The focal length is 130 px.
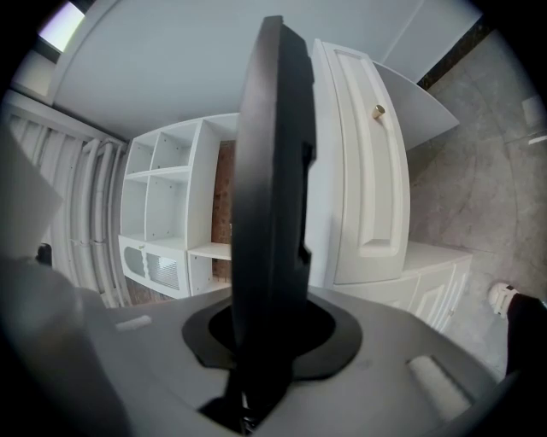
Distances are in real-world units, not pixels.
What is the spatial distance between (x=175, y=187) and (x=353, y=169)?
1.029 metres

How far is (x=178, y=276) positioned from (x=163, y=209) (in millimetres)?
449

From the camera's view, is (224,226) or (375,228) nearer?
(375,228)

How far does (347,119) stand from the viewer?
171 millimetres

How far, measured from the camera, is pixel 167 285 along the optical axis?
55.0 centimetres

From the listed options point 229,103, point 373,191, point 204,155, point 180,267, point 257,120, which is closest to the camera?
point 257,120

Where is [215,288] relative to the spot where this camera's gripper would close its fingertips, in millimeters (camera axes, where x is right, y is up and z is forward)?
(-352, -362, 592)

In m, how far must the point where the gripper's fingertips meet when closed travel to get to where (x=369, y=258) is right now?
0.176

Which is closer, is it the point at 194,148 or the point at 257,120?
the point at 257,120

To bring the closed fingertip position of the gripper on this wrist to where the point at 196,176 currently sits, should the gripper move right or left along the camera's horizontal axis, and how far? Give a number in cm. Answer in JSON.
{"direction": "left", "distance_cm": 38.7}

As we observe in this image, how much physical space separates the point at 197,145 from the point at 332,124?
0.648 m

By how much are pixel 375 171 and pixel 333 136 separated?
3.53 inches

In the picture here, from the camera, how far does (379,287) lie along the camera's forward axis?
0.588ft

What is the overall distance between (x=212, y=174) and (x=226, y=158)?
202mm

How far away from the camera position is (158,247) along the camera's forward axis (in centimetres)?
53.7

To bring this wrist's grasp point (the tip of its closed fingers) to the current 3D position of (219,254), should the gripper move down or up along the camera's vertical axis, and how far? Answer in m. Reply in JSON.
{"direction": "down", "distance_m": 0.106}

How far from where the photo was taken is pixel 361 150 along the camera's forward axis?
0.173 m

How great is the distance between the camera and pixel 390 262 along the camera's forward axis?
177 millimetres

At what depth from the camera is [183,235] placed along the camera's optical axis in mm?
781

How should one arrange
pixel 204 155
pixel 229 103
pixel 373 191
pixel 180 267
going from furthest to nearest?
pixel 229 103
pixel 204 155
pixel 180 267
pixel 373 191

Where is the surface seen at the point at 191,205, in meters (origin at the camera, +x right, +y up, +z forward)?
(-0.406, 0.073, 0.571)

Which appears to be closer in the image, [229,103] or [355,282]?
[355,282]

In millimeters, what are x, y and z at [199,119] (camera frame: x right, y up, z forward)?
(-402, 543, 531)

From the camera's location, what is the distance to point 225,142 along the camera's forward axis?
84.9 cm

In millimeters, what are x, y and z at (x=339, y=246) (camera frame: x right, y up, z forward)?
(97, -39, 179)

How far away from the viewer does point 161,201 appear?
67.1 centimetres

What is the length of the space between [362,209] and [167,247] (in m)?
0.787
